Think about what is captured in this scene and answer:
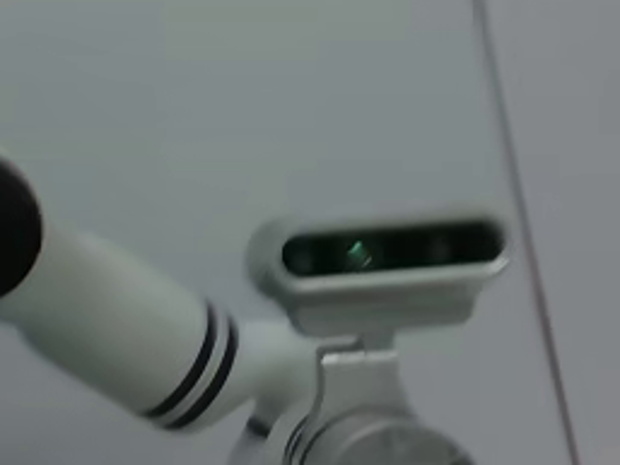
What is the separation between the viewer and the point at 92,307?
53.7 centimetres

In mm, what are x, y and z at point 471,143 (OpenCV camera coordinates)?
(95, -53, 868)

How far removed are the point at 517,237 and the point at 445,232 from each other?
0.34 metres

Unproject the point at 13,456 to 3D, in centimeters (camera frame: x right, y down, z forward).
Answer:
(-16.9, 12.8, 83.1)

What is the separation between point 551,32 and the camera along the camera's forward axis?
2.874 ft

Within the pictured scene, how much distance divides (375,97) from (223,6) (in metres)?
0.10

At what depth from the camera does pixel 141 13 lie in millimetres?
841

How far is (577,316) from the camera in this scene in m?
0.88

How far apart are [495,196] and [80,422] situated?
0.28 m

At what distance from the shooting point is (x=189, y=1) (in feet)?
2.77

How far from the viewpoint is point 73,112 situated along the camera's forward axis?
32.91 inches

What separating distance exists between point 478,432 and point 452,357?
1.79 inches

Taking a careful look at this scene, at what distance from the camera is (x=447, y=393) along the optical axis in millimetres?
868

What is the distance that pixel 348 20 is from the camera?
0.86 meters

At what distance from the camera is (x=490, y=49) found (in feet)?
2.86

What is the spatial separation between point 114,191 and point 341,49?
0.516 feet

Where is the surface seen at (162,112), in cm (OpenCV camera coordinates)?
(-8.5, -7.0, 84.3)
